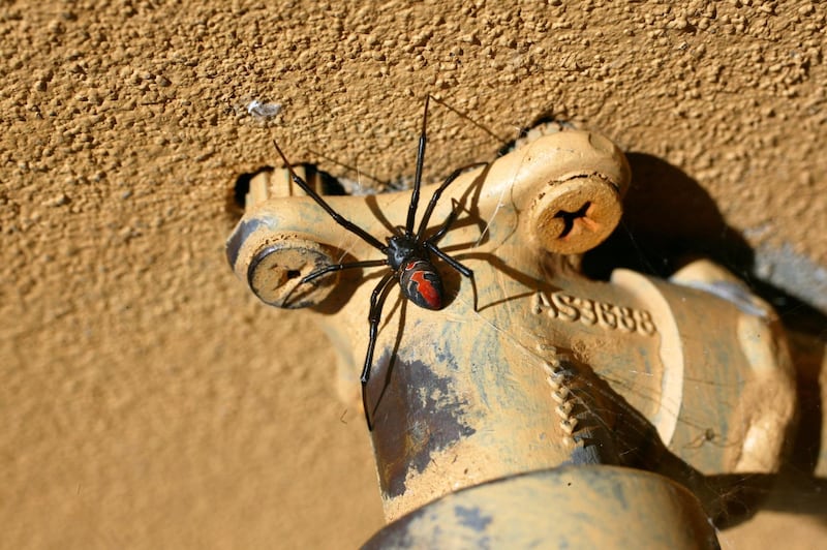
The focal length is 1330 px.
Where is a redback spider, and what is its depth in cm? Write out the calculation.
Position in the image: (397, 253)
Endpoints: (372, 427), (428, 95)
Span in pixels = sqrt((428 - 372)**2 + (427 - 95)**2) = 337 px
Physical span ~ 4.2 cm
Distance = focal length * physical span / span in pixels = 1330 * 4.2 / 337 = 16.6 cm
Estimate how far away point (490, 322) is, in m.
0.160
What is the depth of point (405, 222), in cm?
17.3
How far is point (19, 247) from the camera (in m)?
0.180
